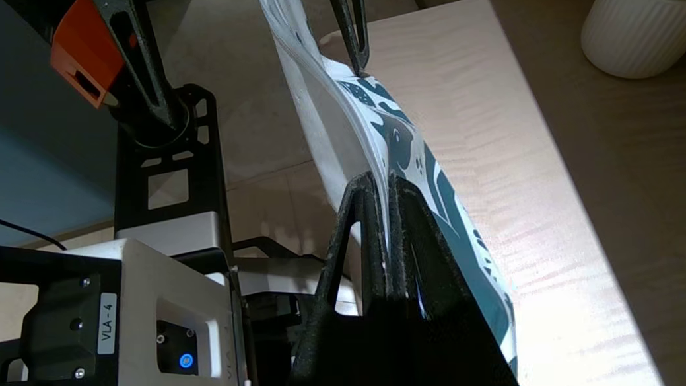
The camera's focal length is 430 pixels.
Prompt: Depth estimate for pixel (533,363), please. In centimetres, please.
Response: Approximately 31.6 centimetres.

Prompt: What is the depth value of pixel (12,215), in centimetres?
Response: Depth: 116.9 centimetres.

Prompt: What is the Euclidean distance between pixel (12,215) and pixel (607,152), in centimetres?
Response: Approximately 140.0 centimetres.

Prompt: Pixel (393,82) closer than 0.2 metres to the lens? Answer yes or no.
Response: No.

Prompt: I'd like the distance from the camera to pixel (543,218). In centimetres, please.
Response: It's roughly 36.0 centimetres from the lens.

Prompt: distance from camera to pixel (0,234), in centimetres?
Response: Maybe 124.2 centimetres.

